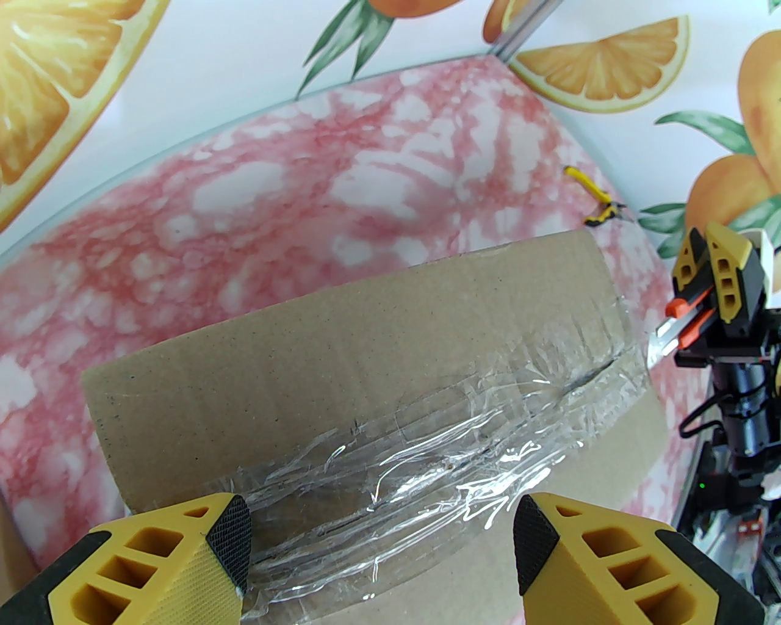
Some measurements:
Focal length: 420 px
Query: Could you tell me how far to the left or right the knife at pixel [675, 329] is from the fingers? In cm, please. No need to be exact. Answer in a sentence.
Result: Measured left/right from the fingertips, the knife at pixel [675, 329] sits 18 cm right.
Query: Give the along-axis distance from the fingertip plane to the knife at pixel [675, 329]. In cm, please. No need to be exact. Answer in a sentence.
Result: The fingertips would draw level with the knife at pixel [675, 329] after a forward move of 10 cm.
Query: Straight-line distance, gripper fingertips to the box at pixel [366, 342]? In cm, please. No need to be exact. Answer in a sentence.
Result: The distance from the fingertips to the box at pixel [366, 342] is 5 cm.
